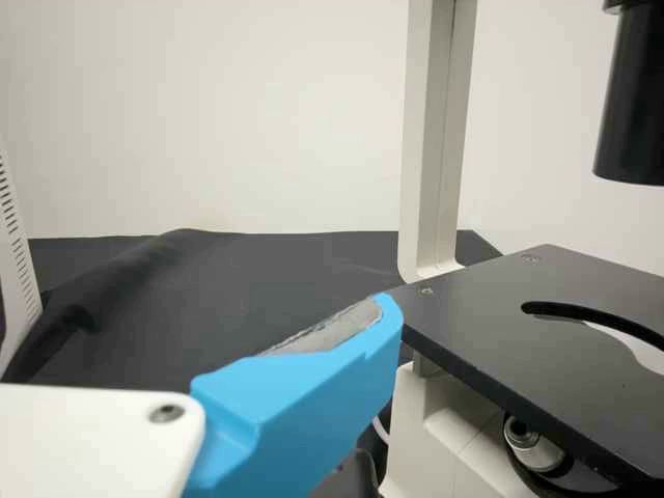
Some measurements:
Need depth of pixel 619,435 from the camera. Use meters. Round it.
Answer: Its depth is about 0.17 m.
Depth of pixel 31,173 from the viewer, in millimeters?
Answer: Approximately 1099 mm.
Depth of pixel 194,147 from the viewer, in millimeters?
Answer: Somewhere near 1054 mm.
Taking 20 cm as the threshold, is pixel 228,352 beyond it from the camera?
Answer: yes
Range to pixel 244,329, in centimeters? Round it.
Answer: Roughly 64 cm from the viewpoint.
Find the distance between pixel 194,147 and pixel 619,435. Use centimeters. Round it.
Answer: About 103 cm.
